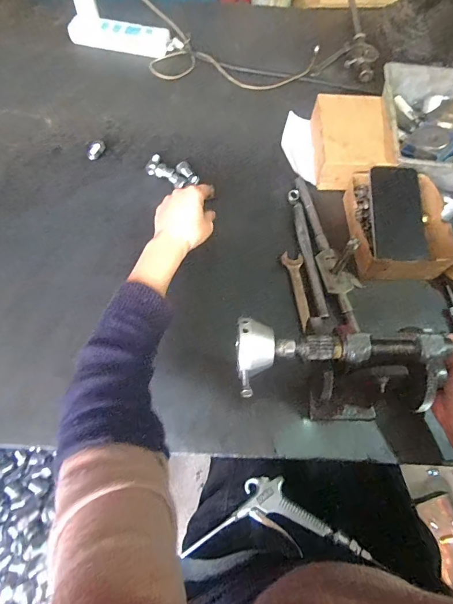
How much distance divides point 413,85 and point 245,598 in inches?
34.15

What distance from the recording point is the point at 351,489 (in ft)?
1.644

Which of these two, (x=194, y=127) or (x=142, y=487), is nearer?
(x=142, y=487)

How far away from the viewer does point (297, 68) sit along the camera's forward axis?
2.574 feet

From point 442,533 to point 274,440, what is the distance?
2.710 feet

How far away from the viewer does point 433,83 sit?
0.703m

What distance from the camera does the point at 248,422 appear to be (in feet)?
1.505

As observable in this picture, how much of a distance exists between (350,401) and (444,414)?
104 mm

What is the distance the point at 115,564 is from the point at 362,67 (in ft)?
2.961

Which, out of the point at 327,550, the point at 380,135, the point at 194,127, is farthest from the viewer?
the point at 194,127

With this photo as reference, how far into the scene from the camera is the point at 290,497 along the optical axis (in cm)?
51.5

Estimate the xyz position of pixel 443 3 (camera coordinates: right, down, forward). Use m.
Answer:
(0.430, -0.593, 0.711)

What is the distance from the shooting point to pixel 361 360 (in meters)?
0.319

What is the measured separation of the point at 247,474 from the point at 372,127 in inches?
23.67

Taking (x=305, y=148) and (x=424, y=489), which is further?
(x=424, y=489)

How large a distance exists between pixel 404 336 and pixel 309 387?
163 mm

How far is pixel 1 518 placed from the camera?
0.540m

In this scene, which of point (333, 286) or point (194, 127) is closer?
point (333, 286)

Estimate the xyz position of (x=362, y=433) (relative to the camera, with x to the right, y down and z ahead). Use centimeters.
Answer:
(17.1, 16.6, 45.2)

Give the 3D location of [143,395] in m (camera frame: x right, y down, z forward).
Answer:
(-0.075, 0.085, 0.327)

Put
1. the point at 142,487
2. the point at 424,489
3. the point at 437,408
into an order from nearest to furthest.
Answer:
1. the point at 142,487
2. the point at 437,408
3. the point at 424,489

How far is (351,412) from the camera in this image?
45.8cm

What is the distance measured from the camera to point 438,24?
740 millimetres
